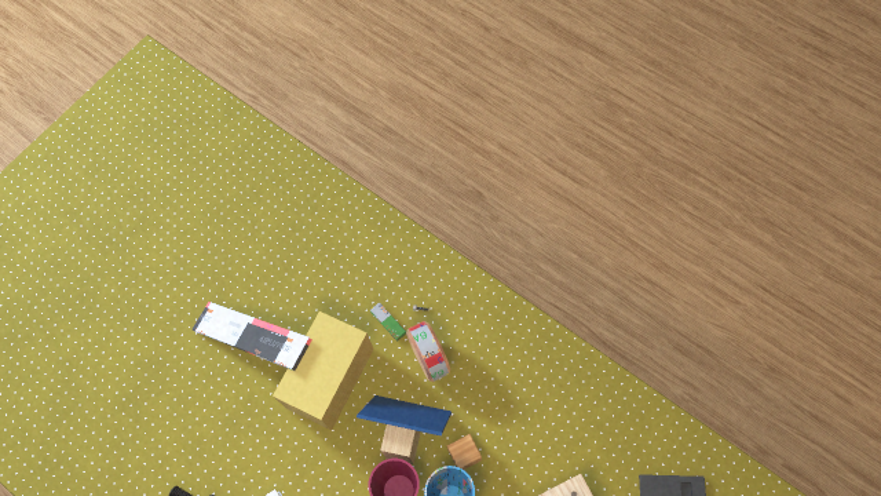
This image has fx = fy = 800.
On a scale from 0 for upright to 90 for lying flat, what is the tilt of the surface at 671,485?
90 degrees

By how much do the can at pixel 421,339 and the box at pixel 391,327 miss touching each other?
2 centimetres

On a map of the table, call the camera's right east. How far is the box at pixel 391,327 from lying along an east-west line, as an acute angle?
48 degrees

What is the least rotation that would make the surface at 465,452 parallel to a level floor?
0 degrees

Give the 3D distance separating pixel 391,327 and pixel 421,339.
10 centimetres

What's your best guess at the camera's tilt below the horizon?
68 degrees

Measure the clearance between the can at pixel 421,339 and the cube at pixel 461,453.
9 centimetres

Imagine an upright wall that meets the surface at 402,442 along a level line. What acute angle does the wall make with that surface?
90 degrees

